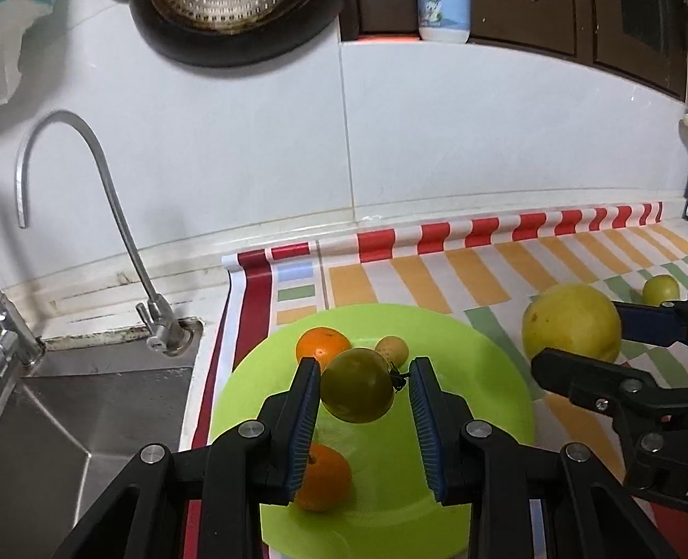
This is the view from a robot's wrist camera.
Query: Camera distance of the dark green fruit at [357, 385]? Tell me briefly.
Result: It's roughly 4.4 in from the lens.
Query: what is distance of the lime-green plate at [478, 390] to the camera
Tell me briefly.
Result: The depth is 8.7 in.
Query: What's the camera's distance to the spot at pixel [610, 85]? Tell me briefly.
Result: Its depth is about 12.0 in.
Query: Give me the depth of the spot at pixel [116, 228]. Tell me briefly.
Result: It's about 13.7 in away.
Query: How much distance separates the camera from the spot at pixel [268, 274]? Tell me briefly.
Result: It's roughly 15.3 in from the lens.
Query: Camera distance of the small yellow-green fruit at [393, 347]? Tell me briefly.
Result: 9.8 in or so.
